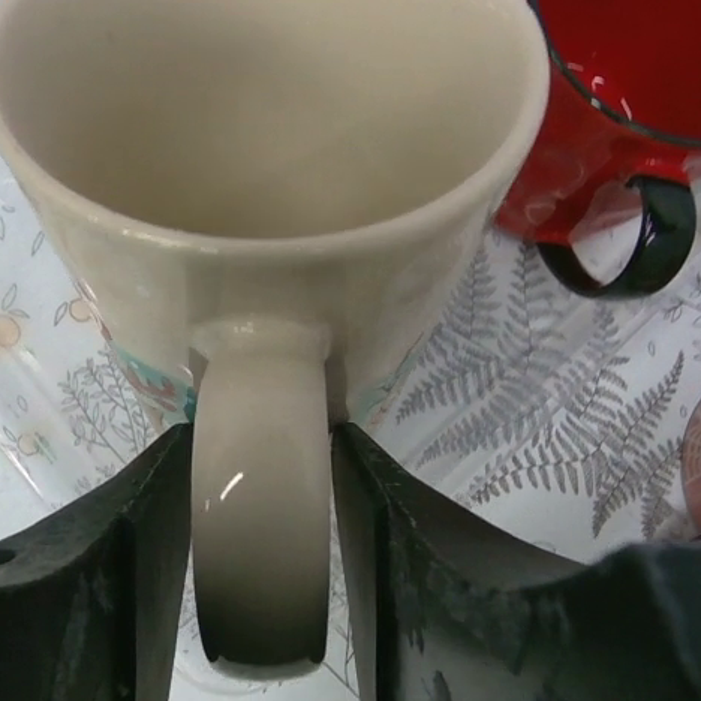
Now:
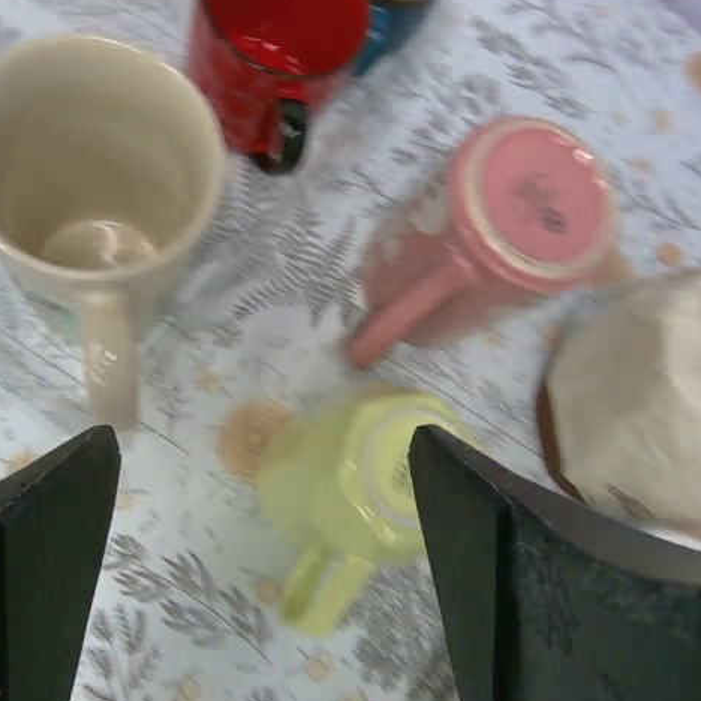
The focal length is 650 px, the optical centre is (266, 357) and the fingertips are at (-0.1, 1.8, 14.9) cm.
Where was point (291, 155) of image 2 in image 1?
[643, 276]
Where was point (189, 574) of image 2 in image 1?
out of view
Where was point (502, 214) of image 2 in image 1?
out of view
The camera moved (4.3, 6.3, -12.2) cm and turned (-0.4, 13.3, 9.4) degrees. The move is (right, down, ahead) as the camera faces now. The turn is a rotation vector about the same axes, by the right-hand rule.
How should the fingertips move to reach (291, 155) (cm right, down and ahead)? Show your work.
Same point in image 1: (643, 276)
Lens distortion: small
Without the rotation = (643, 276) rotated by (0.4, -13.3, -9.4) degrees = (447, 236)
Shift in x = 447 − 291 = 156 px
Pixels from centre = 447 − 266 = 181 px
Depth = (focal length × move right − pixels from centre × move ahead) / shift = (650 × 4.3 − 181 × (-12.2)) / 156 = (2795 − (-2208.2)) / 156 = 5003.2 / 156 = 32.1 cm
Right of the camera = (x − centre x) × depth / focal length = (291 − 266) × 32.1 / 650 = 1.2 cm
Down from the camera = (y − centre y) × depth / focal length = (155 − 357) × 32.1 / 650 = -10.0 cm
From the fingertips = (right, down, depth) − fingertips = (1.2, -10.0, 32.1) − (-0.1, 1.8, 14.9) = (1.3, -11.8, 17.2) cm
Would the fingertips close on that exact spot? no
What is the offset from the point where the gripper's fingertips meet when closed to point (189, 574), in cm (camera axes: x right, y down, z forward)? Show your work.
Same point in image 1: out of view, so can't triangulate
Depth ≈ 33.1 cm
Right of the camera = (x − centre x) × depth / focal length = (189 − 266) × 33.1 / 650 = -3.9 cm
Down from the camera = (y − centre y) × depth / focal length = (574 − 357) × 33.1 / 650 = 11.1 cm
From the fingertips = (right, down, depth) − fingertips = (-3.9, 11.1, 33.1) − (-0.1, 1.8, 14.9) = (-3.8, 9.3, 18.2) cm
Would the fingertips close on that exact spot? no
